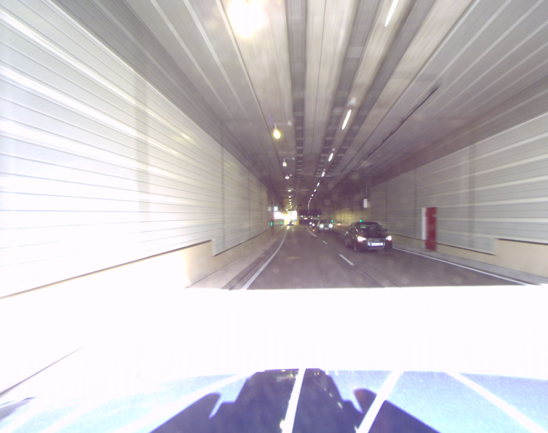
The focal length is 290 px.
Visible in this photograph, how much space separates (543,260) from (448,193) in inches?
193

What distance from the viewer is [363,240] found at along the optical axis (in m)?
13.1

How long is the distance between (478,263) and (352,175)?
41.8ft

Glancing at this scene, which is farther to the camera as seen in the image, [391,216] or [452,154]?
[391,216]

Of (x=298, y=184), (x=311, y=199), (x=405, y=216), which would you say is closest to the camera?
(x=405, y=216)

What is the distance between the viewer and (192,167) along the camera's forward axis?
7411 millimetres

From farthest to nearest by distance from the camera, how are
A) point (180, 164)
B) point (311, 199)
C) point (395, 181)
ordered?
point (311, 199), point (395, 181), point (180, 164)

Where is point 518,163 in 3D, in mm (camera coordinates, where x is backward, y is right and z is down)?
(-6914, 6437, -1391)

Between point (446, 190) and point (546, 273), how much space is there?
211 inches

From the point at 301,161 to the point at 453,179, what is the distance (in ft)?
25.4

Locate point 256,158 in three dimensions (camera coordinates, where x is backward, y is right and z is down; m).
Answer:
(-15.42, -0.87, -3.05)

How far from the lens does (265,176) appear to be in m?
21.6

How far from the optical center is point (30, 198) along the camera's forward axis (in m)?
3.16

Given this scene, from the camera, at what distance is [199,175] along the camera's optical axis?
7909mm

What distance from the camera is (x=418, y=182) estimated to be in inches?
538

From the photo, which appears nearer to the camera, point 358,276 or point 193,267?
point 193,267

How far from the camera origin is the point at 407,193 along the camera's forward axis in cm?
1519

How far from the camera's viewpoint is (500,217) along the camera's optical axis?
7.58 meters

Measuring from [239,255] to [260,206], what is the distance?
732cm

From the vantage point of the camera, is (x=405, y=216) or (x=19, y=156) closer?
(x=19, y=156)

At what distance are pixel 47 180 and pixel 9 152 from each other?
1.45 feet

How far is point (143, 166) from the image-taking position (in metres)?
5.23

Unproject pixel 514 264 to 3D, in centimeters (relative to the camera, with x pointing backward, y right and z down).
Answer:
(-705, 650, 130)
